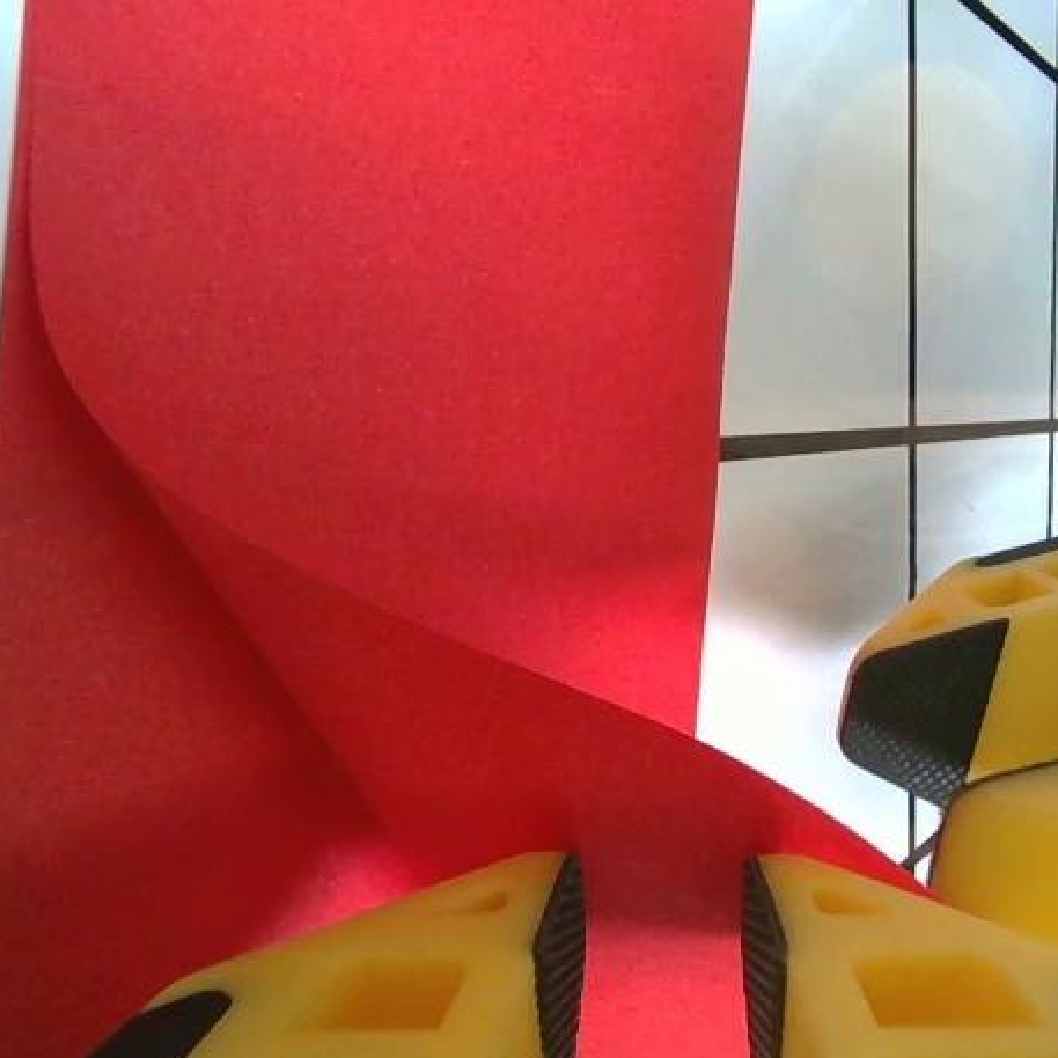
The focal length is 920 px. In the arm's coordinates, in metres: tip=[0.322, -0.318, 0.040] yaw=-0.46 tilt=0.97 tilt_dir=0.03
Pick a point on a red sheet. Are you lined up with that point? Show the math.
Red sheet: at (355, 475)
Spot straight below the gripper: (664, 894)
Gap right in the picture ≈ -0.015 m
Gap up in the picture ≈ 0.044 m
Picture right, in the arm's axes = (cos(yaw), sin(yaw)) = (cos(-0.46), sin(-0.46)) = (0.896, -0.444)
Picture up, in the arm's axes = (-sin(yaw), cos(yaw)) = (0.444, 0.896)
Move = gap right × picture right + gap up × picture up = -0.015 × (0.896, -0.444) + 0.044 × (0.444, 0.896) = (0.006, 0.046) m
Target = tip + move = (0.322, -0.318) + (0.006, 0.046) = (0.328, -0.272) m
Distance to move = √(0.006² + 0.046²) = 0.046 m
Lined up (within 0.02 m)? 0.046 ≥ 0.02, so no
